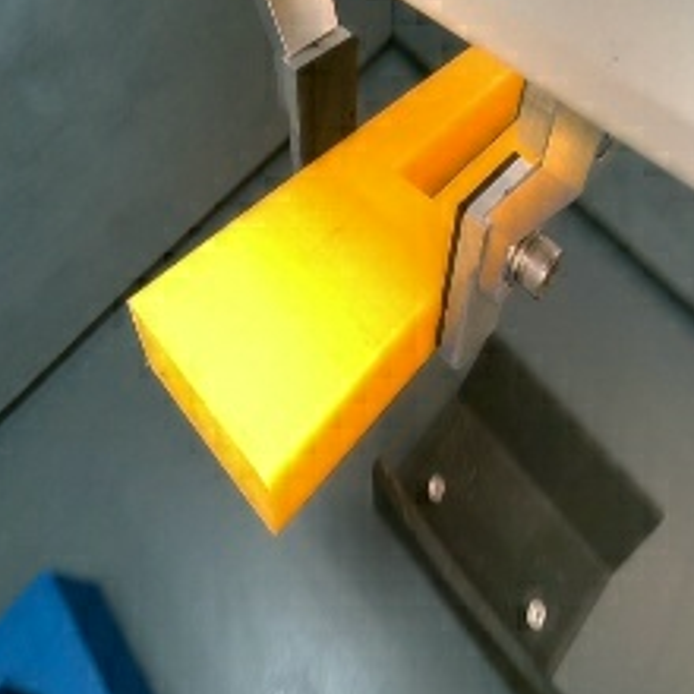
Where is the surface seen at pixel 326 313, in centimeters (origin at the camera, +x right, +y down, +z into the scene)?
(-0.5, -0.6, 12.4)

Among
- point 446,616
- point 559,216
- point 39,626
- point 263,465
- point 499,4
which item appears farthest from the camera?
point 559,216

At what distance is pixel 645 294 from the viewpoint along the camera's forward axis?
34.3cm

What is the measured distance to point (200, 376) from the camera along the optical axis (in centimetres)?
11.2

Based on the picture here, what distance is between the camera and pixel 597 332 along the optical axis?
33.7 cm

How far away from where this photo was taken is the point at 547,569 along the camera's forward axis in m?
0.282

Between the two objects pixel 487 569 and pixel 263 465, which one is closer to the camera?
pixel 263 465

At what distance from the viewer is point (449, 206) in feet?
0.485

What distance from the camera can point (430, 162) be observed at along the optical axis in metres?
0.164

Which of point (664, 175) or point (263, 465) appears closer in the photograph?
point (263, 465)

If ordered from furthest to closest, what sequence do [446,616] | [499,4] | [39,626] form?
[446,616] → [39,626] → [499,4]

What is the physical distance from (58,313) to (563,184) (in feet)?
1.127

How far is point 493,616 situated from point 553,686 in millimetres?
32

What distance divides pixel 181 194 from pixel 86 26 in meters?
0.096

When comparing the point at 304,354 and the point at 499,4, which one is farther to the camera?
the point at 304,354

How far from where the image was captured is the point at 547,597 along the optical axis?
0.278 meters

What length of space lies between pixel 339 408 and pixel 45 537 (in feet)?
0.949

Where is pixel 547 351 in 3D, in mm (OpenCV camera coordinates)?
(137, 2, 334)

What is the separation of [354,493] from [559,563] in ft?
0.411

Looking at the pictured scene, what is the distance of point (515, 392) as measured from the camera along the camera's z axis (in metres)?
0.296

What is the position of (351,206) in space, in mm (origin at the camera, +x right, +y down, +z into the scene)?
(1, -30, 143)

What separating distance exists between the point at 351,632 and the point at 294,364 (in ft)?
0.688

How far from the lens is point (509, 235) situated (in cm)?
10.8
